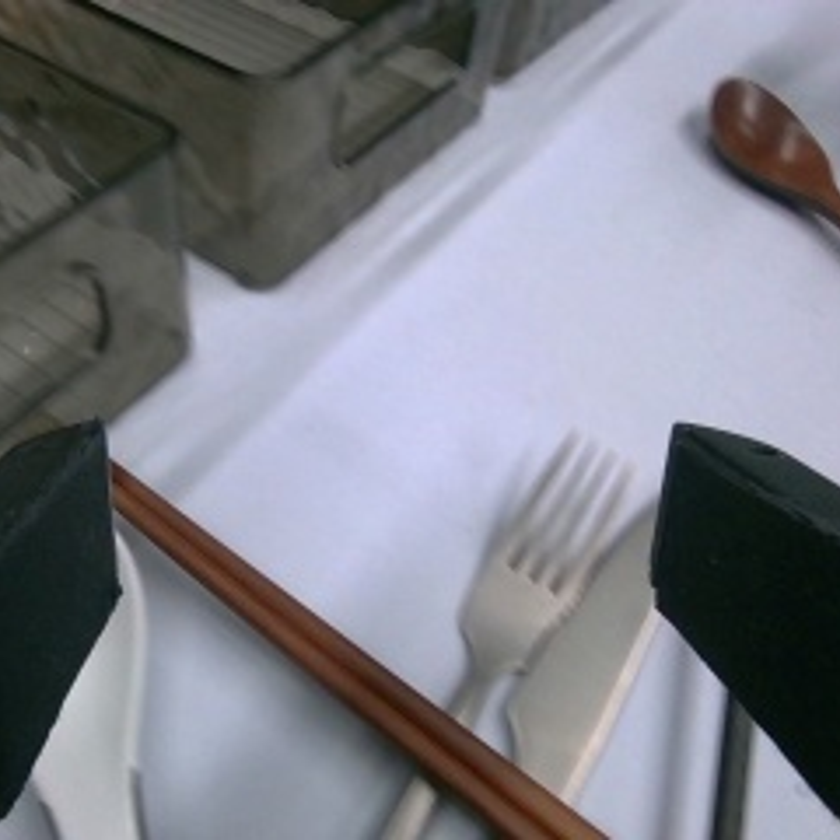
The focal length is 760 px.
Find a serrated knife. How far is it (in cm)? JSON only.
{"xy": [568, 698], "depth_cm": 17.7}
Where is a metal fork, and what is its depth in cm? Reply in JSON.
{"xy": [537, 568], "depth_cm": 20.0}
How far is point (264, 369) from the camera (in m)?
0.24
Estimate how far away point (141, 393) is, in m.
0.22
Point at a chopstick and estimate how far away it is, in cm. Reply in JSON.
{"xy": [456, 757], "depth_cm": 16.0}
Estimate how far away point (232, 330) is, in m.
0.24
